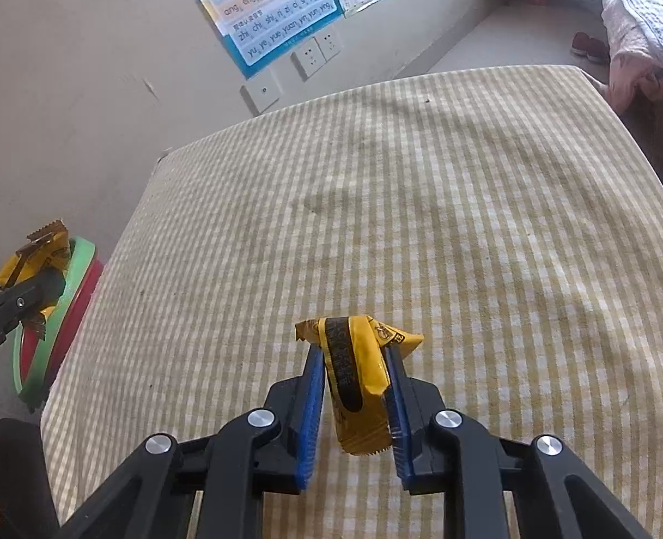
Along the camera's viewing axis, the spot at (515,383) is thirteen centimetres out.
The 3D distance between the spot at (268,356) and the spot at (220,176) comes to twenty-two centimetres.
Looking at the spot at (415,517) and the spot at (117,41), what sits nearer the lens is the spot at (415,517).
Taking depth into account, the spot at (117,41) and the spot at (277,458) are seventy centimetres apart.
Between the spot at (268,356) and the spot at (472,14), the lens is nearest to the spot at (268,356).
